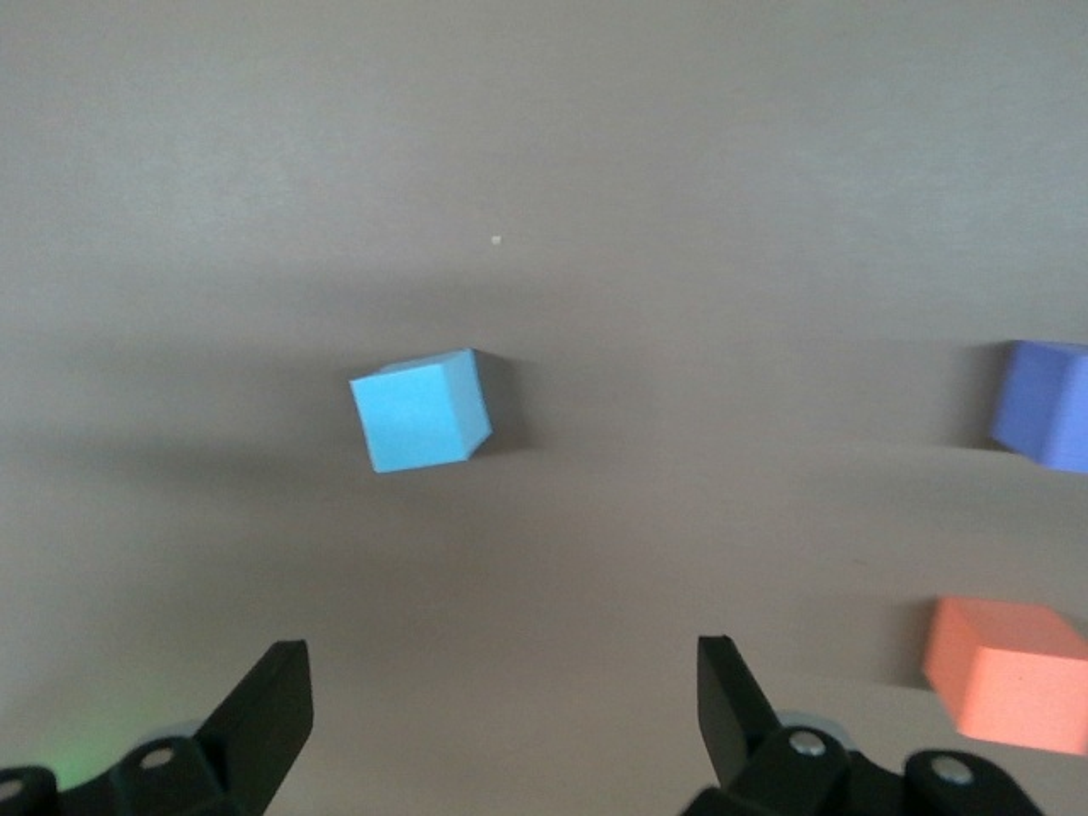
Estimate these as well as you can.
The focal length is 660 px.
Compute the depth of the orange block at (x=1007, y=663) in camera coordinates.
approximately 369 millimetres
Tell me the width of the blue block at (x=420, y=407) in the real world.
approximately 76 millimetres
Between the blue block at (x=420, y=407) and the orange block at (x=1007, y=663), how far is it?
approximately 365 millimetres
In this picture, how far from the camera is the blue block at (x=420, y=407)?
approximately 387 millimetres
